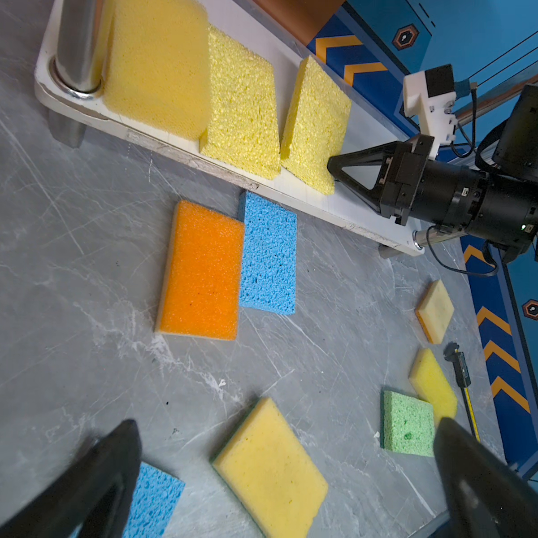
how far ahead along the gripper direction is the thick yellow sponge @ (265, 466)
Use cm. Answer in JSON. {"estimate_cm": 10.6}
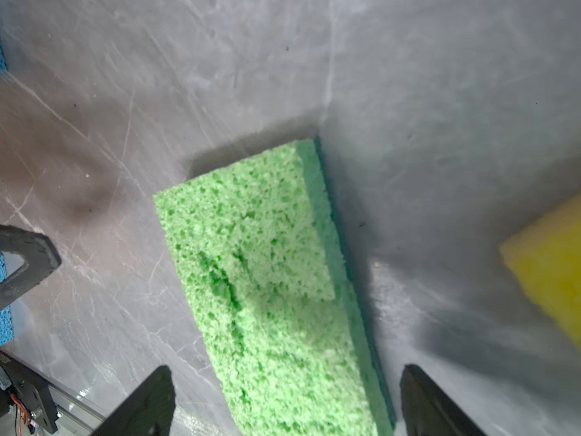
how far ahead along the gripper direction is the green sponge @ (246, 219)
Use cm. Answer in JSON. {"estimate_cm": 2.9}
